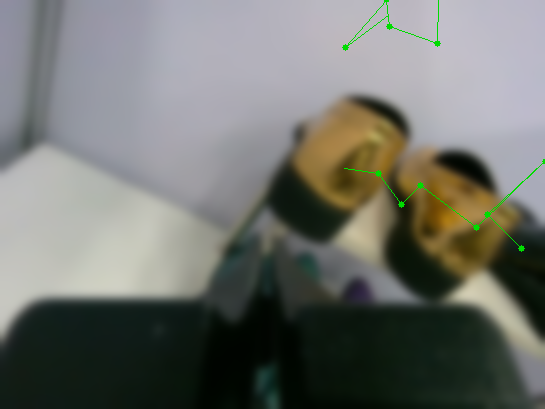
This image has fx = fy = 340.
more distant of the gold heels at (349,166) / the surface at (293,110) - The surface at (293,110)
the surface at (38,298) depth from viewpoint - 46 cm
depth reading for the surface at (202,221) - 71 cm
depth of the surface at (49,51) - 53 cm
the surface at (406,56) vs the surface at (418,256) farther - The surface at (406,56)
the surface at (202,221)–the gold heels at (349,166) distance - 53 cm
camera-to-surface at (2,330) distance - 41 cm
